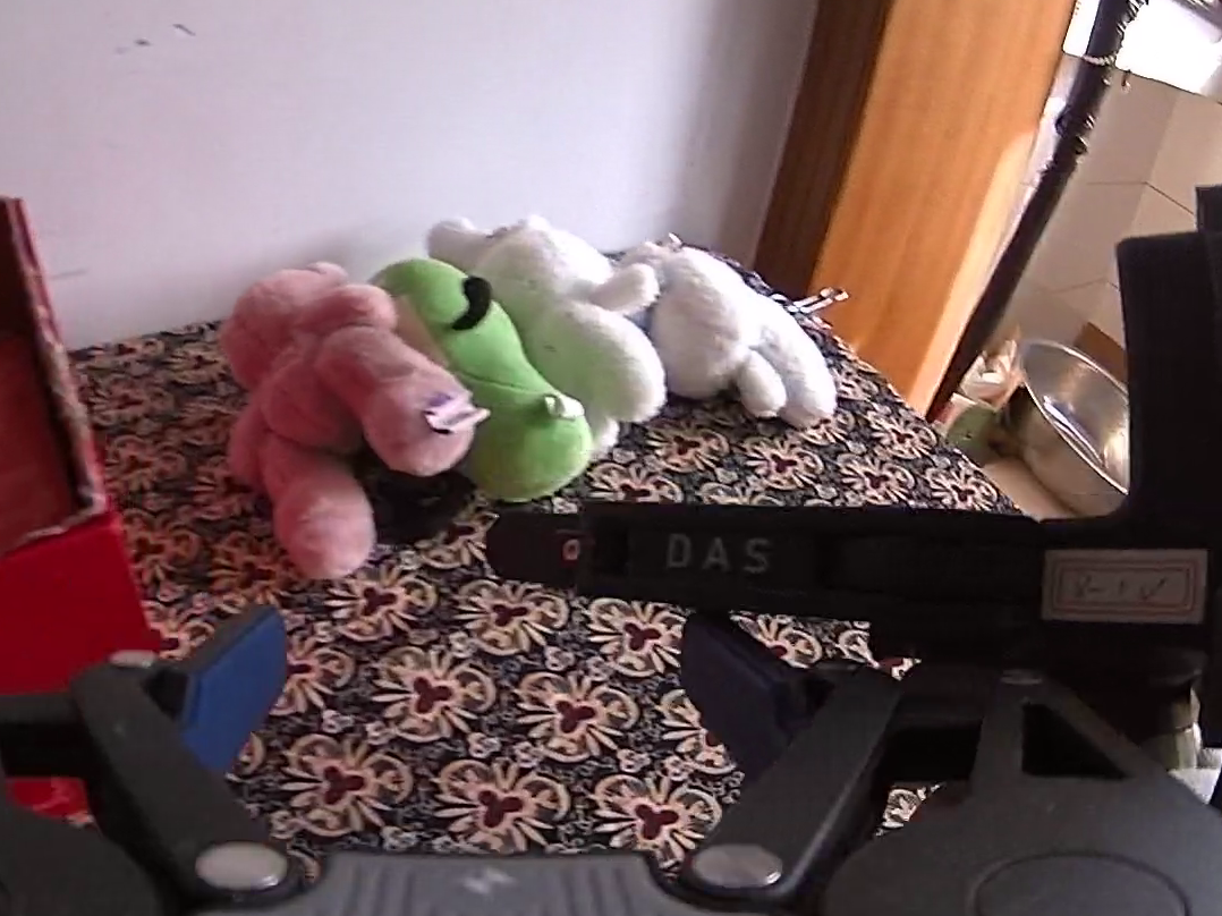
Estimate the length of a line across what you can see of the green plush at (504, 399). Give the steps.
Physical size ≈ 11.5 cm
Edge pixels: (437, 261), (550, 494)
Apparent size = sqrt((550 - 437)^2 + (494 - 261)^2) = 259 px
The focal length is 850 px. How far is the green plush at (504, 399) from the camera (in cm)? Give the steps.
Distance = focal length * physical size / apparent size = 850 * 11.5 / 259 = 37.7 cm
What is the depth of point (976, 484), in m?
0.427
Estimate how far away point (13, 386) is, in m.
0.278
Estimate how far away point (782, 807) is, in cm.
6.8
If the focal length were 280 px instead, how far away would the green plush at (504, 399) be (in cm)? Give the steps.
Distance = focal length * physical size / apparent size = 280 * 11.5 / 259 = 12.4 cm
